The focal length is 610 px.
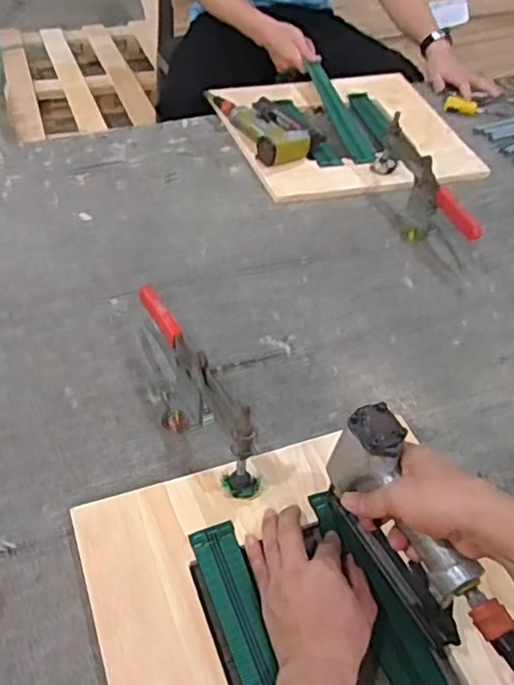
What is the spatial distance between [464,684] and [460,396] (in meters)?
0.364

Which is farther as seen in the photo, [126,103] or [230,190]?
[126,103]

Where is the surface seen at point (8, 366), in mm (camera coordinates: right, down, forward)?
(-325, 33, 765)

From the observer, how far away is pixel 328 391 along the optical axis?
30.94 inches

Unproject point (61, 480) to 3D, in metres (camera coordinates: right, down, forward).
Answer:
(-0.219, 0.155, 0.644)

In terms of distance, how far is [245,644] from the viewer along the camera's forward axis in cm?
52.3

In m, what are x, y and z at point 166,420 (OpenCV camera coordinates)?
(-0.111, 0.097, 0.722)

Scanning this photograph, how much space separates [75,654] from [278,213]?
776mm

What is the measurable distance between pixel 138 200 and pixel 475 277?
564 millimetres

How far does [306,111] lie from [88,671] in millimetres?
1145

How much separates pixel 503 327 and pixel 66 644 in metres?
0.714

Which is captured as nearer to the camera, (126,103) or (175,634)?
(175,634)

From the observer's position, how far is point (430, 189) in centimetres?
102.5

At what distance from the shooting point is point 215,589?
0.561 metres

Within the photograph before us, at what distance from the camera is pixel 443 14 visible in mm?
2236

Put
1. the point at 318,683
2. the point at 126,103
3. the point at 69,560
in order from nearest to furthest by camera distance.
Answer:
the point at 318,683, the point at 69,560, the point at 126,103

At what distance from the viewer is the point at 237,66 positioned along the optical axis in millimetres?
1598

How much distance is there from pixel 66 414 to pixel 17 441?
0.222 ft

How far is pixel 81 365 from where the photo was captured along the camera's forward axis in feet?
2.572

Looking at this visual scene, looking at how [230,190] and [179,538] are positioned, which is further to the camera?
[230,190]

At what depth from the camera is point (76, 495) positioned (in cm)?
63.1

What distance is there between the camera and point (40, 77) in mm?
2478

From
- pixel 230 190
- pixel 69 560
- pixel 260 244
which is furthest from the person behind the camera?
pixel 230 190
